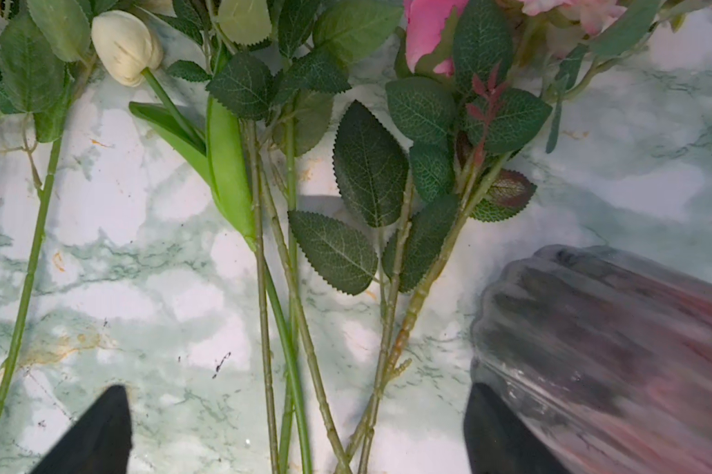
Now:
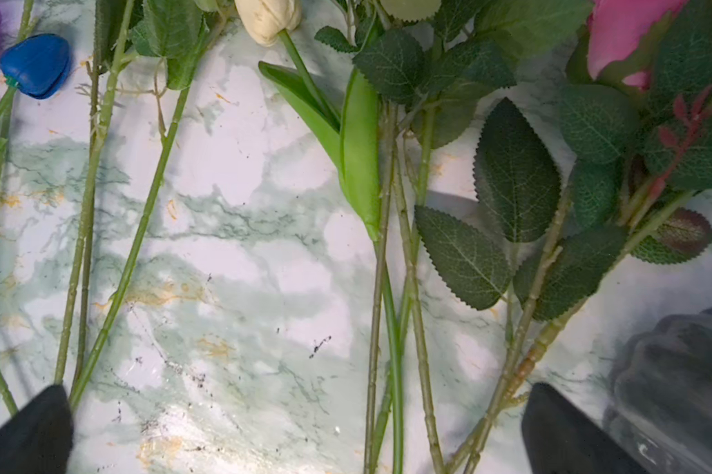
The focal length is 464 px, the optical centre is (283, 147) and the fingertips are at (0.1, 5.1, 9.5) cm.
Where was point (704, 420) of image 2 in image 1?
[543, 353]
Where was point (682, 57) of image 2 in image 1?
[475, 43]
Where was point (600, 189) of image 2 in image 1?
[436, 166]
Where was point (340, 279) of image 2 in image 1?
[232, 295]
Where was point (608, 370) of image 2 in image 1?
[470, 324]
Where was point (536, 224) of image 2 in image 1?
[394, 207]
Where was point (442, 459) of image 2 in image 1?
[340, 442]
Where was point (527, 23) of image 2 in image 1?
[352, 32]
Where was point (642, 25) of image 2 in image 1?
[441, 21]
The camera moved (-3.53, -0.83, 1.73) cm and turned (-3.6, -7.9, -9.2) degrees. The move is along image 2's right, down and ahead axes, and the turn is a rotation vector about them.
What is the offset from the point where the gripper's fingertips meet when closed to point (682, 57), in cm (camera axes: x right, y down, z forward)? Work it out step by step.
Same point in image 1: (475, 43)
Lens distortion: small
With the camera's turn undone = (475, 43) rotated by (3.6, 7.9, 9.2) degrees = (577, 44)
Parallax in x = 577 − 682 = -105 px
Pixels from centre = 577 − 283 = 294 px
Depth = (focal length × move right − pixels from centre × move ahead) ÷ parallax = (464 × (-3.53) − 294 × 1.73) ÷ (-105) = (-1637.92 − 508.62) ÷ (-105) = -2146.54 ÷ (-105) = 20.4 cm
Right of the camera ≈ 17.5 cm
Down from the camera ≈ -3.7 cm
Offset = (right, down, depth) − fingertips = (17.5, -3.7, 20.4) − (0.1, 5.1, 9.5) = (17.4, -8.8, 10.9) cm
Between the fingers? no
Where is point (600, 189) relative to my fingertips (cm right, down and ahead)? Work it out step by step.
Same point in image 1: (436, 166)
Lens distortion: small
With the camera's turn undone = (436, 166) rotated by (3.6, 7.9, 9.2) degrees = (507, 168)
Parallax in x = 507 − 600 = -93 px
Pixels from centre = 507 − 283 = 224 px
Depth = (focal length × move right − pixels from centre × move ahead) ÷ parallax = (464 × (-3.53) − 224 × 1.73) ÷ (-93) = (-1637.92 − 387.52) ÷ (-93) = -2025.44 ÷ (-93) = 21.8 cm
Right of the camera = (x − centre x) × depth ÷ focal length = (600 − 283) × 21.8 ÷ 464 = 14.9 cm
Down from the camera = (y − centre y) × depth ÷ focal length = (189 − 147) × 21.8 ÷ 464 = 2.0 cm
Offset = (right, down, depth) − fingertips = (14.9, 2.0, 21.8) − (0.1, 5.1, 9.5) = (14.8, -3.1, 12.3) cm
Between the fingers? no
